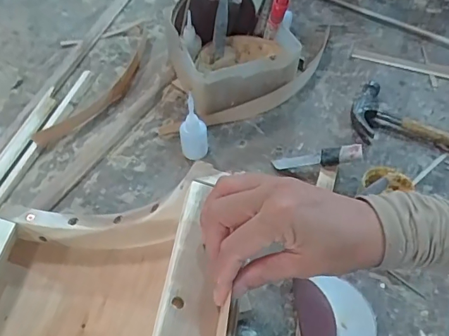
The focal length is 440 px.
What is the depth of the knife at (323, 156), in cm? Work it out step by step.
Edges: (272, 165), (362, 151)
Actual size across the line of sight ≈ 11.4 cm
Size in pixels = √((362 − 272)² + (165 − 151)²) = 91 px
Distance from the camera = focal length × actual size ÷ size in pixels = 440 × 11.4 ÷ 91 = 55.1 cm
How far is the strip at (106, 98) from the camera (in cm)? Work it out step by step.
Edges: (36, 144), (146, 41)
Actual size across the line of sight ≈ 22.3 cm
Size in pixels = √((146 − 36)² + (144 − 41)²) = 151 px
Distance from the camera = focal length × actual size ÷ size in pixels = 440 × 22.3 ÷ 151 = 65.0 cm
